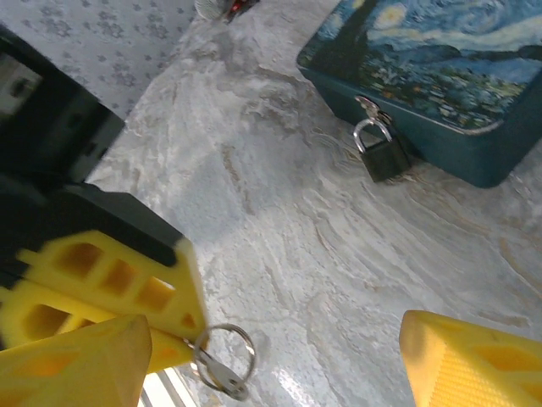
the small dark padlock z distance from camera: 0.257 metres
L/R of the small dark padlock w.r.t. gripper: Right
